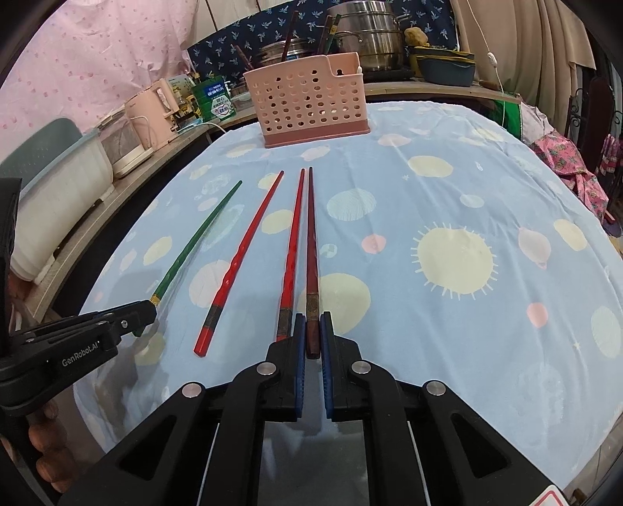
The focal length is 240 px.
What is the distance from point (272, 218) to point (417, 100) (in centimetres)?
68.1

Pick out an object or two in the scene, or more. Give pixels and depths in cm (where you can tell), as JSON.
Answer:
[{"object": "pink perforated utensil holder", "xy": [307, 101], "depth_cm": 31.6}, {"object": "pink kettle", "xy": [152, 116], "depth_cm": 57.1}, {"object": "tablecloth", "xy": [447, 194], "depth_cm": 19.5}, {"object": "white-and-teal bin", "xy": [58, 187]}, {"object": "dark brown chopstick", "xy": [311, 249], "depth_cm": 18.3}]

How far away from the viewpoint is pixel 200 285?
18.9cm

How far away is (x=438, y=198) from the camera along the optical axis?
19.4 centimetres

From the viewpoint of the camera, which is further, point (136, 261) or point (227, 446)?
point (136, 261)

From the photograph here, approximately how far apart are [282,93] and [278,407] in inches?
15.65

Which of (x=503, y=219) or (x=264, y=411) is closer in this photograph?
(x=264, y=411)

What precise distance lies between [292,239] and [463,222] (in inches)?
5.64

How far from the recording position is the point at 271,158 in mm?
334

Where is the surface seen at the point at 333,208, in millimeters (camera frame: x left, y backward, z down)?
(-18, -216, -48)

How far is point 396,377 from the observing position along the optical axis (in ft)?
0.36

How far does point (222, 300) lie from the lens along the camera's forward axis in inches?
6.71

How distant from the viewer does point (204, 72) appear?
0.97m

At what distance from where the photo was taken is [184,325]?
0.16 metres

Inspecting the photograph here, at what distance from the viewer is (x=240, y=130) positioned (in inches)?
21.41

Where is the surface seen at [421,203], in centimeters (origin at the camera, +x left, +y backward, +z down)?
(-9.6, -19.4, -5.1)

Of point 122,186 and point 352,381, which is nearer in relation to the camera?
point 352,381

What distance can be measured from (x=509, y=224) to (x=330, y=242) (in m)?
0.16
